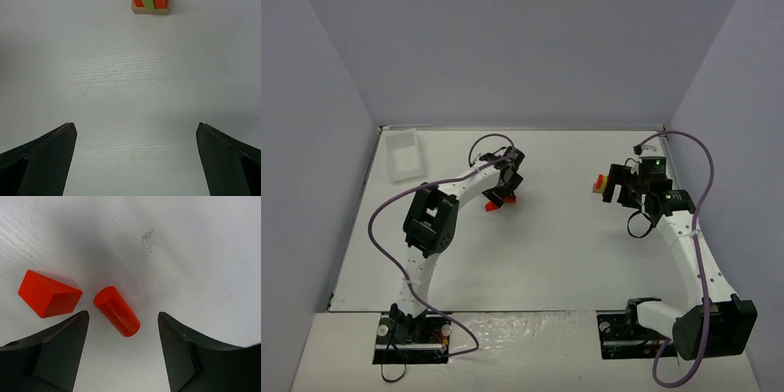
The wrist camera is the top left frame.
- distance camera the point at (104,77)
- about 33.6 centimetres
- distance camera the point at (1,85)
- about 37.2 centimetres
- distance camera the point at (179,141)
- about 32.1 centimetres
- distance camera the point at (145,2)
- about 26.7 centimetres
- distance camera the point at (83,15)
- about 33.5 centimetres
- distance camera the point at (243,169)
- about 8.0 centimetres
